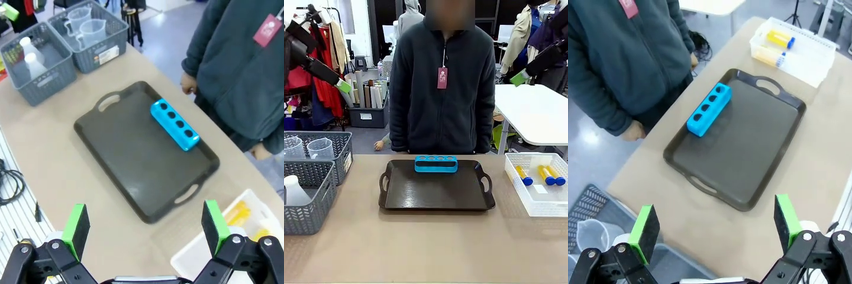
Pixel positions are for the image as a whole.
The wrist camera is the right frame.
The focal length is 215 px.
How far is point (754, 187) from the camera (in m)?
0.550
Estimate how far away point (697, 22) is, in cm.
222.6
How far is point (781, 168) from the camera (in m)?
0.564
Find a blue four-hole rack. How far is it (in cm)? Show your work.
Pixel: (708, 109)
Opposite edges: (691, 133), (727, 85)
Size in the image = √((727 - 691)² + (133 - 85)²) = 60 px
Physical size ≈ 18.0 cm
Distance = focal length · physical size / size in the image = 215 · 18.0 / 60 = 64.5 cm
